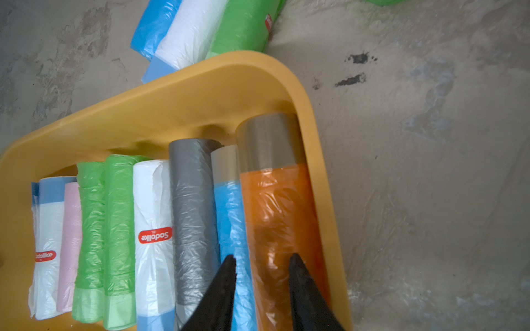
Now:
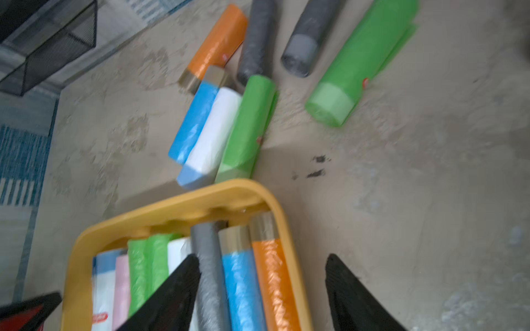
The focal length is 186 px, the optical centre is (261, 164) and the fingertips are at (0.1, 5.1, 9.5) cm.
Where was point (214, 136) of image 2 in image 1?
[199, 13]
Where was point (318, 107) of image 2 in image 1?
out of view
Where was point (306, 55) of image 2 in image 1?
out of view
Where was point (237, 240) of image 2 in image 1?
[236, 163]
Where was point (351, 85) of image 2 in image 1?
out of view
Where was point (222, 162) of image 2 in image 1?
[211, 50]
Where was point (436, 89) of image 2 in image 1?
out of view
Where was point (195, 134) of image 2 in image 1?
[170, 11]
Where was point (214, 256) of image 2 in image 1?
[203, 187]
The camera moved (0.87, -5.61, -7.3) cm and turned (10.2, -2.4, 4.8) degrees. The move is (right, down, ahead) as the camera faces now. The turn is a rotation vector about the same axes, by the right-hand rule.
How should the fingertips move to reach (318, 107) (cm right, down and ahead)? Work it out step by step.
In image 1: out of view, so can't triangulate
Estimated depth ≈ 21.3 cm
Right of the camera ≈ 6.6 cm
Down from the camera ≈ -6.1 cm
Offset = (right, down, depth) - fingertips = (6.6, -6.1, 21.3) - (0.1, 5.1, 9.5) = (6.5, -11.2, 11.8) cm
Between the fingers? no
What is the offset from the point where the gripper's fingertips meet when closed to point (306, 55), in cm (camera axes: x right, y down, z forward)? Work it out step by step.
In image 1: out of view, so can't triangulate
Estimated depth ≈ 23.7 cm
Right of the camera ≈ 5.7 cm
Down from the camera ≈ -12.9 cm
Offset = (right, down, depth) - fingertips = (5.7, -12.9, 23.7) - (0.1, 5.1, 9.5) = (5.6, -18.0, 14.2) cm
Between the fingers? no
